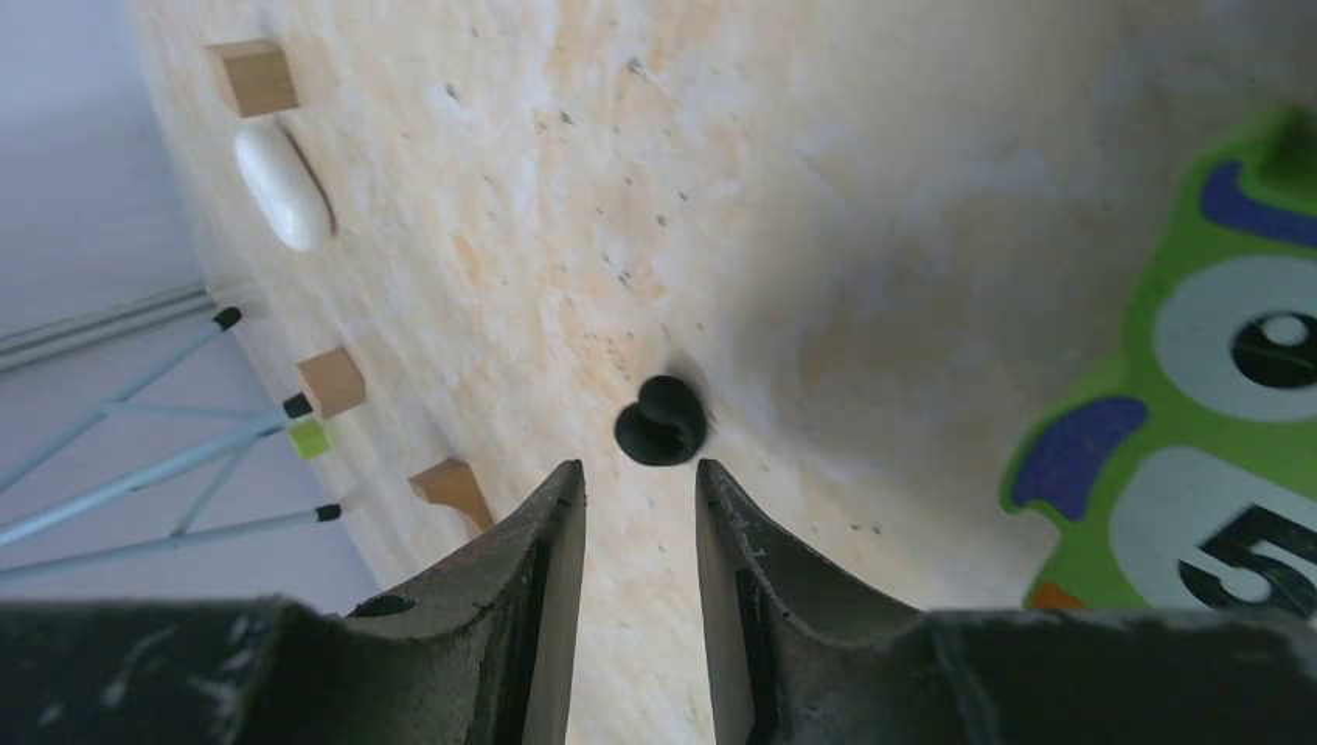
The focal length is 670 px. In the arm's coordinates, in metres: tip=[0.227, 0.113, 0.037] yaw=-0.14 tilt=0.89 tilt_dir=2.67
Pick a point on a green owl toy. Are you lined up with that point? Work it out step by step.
Green owl toy: at (1181, 450)
Where the gripper would land if it went straight down: (728, 419)
Gap right in the picture ≈ 0.081 m
Gap up in the picture ≈ 0.054 m (measured parallel to the ground, though from here the point appears below the landing spot)
Picture right, in the arm's axes = (cos(yaw), sin(yaw)) = (cos(-0.14), sin(-0.14)) = (0.990, -0.140)
Picture up, in the arm's axes = (-sin(yaw), cos(yaw)) = (0.140, 0.990)
Move = gap right × picture right + gap up × picture up = 0.081 × (0.990, -0.140) + 0.054 × (0.140, 0.990) = (0.088, 0.042) m
Goal = tip + move = (0.227, 0.113) + (0.088, 0.042) = (0.315, 0.155) m
Length of the move = √(0.088² + 0.042²) = 0.098 m
Lined up (within 0.02 m)? 0.098 ≥ 0.02, so no
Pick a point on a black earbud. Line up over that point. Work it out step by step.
Black earbud: at (659, 422)
Where the gripper would land if it went straight down: (728, 419)
Gap right in the picture ≈ -0.015 m
Gap up in the picture ≈ -0.005 m
Picture right, in the arm's axes = (cos(yaw), sin(yaw)) = (cos(-0.14), sin(-0.14)) = (0.990, -0.140)
Picture up, in the arm's axes = (-sin(yaw), cos(yaw)) = (0.140, 0.990)
Move = gap right × picture right + gap up × picture up = -0.015 × (0.990, -0.140) + (-0.005) × (0.140, 0.990) = (-0.016, -0.003) m
Goal = tip + move = (0.227, 0.113) + (-0.016, -0.003) = (0.211, 0.110) m
Length of the move = √((-0.016)² + (-0.003)²) = 0.016 m
Lined up before the move (within 0.02 m)? 0.016 < 0.02, so yes
